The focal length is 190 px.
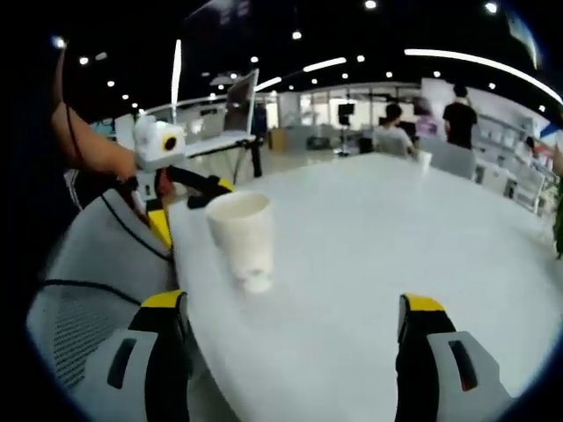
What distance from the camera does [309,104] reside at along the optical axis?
4876mm

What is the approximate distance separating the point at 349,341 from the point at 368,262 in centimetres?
13.4

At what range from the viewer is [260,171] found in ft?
2.715

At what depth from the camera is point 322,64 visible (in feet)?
11.276

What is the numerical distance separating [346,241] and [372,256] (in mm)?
56

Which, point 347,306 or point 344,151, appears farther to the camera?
point 344,151

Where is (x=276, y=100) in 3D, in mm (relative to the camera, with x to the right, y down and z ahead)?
(-422, -3419, 4883)

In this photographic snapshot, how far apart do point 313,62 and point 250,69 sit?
168.2 cm

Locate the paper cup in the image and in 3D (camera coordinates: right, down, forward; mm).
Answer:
[244, 236], at (-44, 21, 173)

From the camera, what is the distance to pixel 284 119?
5.083m

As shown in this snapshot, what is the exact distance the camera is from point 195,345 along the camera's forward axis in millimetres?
169

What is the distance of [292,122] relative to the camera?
507.4cm

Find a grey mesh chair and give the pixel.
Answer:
(88, 251)

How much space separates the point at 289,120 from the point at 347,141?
5.915ft

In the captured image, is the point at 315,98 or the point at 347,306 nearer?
the point at 347,306

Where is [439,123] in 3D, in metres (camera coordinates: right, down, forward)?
(2.295, -1.395, 1.931)

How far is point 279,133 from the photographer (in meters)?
4.806

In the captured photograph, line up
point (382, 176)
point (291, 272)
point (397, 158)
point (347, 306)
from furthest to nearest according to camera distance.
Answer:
point (397, 158)
point (382, 176)
point (291, 272)
point (347, 306)

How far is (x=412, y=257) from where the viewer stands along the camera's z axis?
256mm
